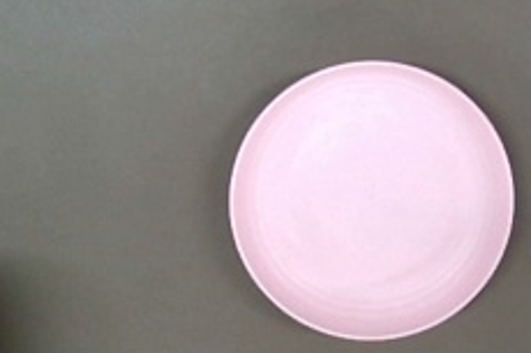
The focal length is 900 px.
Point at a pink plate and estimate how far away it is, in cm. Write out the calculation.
Position in the image: (375, 190)
Opposite edges: (232, 201), (513, 201)
Span in the image = 513 - 232 = 281 px
True span ≈ 20.0 cm
Depth = focal length × true span / span in the image = 900 × 20.0 / 281 = 64.1 cm
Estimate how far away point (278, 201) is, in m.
0.649
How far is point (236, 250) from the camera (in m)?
0.662
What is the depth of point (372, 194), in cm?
65.2
